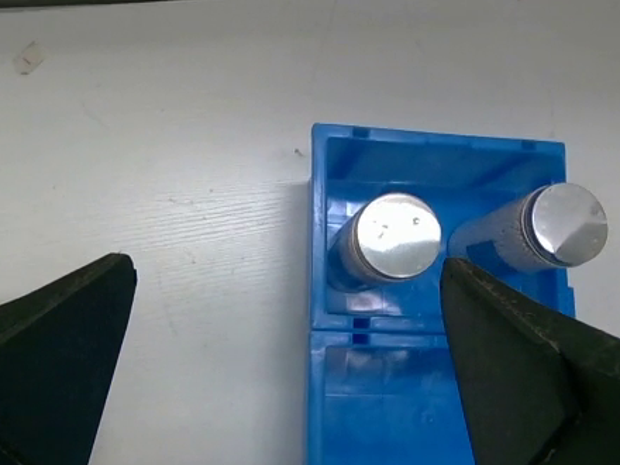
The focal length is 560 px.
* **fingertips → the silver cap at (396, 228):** 22.5 cm
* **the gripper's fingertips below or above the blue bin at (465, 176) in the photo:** below
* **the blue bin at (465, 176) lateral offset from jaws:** right 15.0 cm
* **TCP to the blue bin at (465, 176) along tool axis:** 25.7 cm
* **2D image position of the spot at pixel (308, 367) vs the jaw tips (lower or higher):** lower
